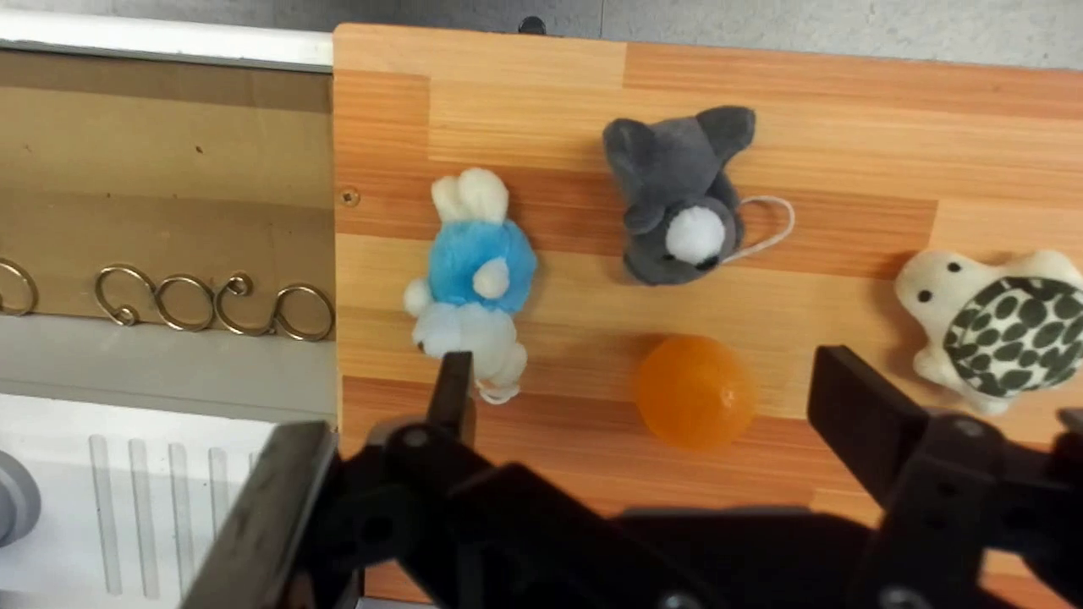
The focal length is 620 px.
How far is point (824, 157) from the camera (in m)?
0.230
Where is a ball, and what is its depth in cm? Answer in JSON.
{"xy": [695, 393], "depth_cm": 23.8}
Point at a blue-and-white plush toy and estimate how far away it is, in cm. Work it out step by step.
Pixel: (483, 261)
Edges: (417, 279), (530, 291)
Apparent size = √((530 − 417)² + (291 − 279)²) = 114 px
Real size ≈ 4.2 cm
Distance = focal length × real size / apparent size = 620 × 4.2 / 114 = 22.8 cm
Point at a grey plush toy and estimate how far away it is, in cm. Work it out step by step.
Pixel: (677, 194)
Edges: (687, 117), (714, 269)
Apparent size = √((714 − 687)² + (269 − 117)²) = 154 px
Real size ≈ 5.2 cm
Distance = focal length × real size / apparent size = 620 × 5.2 / 154 = 20.9 cm
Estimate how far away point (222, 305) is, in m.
0.367
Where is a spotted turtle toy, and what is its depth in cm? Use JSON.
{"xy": [1014, 326], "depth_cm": 21.0}
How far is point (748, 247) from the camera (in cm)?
24.1
